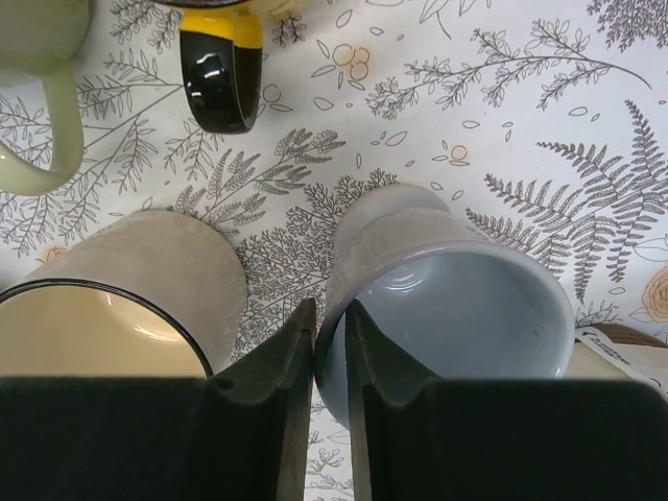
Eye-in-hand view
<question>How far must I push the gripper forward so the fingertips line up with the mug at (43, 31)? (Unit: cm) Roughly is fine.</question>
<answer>7 centimetres</answer>
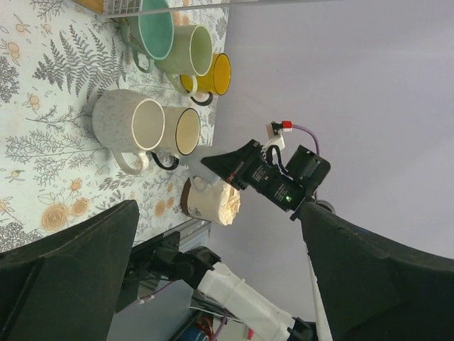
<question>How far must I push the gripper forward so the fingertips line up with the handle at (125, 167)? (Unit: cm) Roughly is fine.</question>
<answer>21 centimetres</answer>
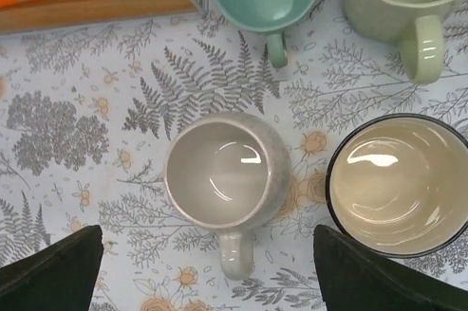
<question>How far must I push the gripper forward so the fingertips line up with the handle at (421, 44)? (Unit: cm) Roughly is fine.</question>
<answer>13 centimetres</answer>
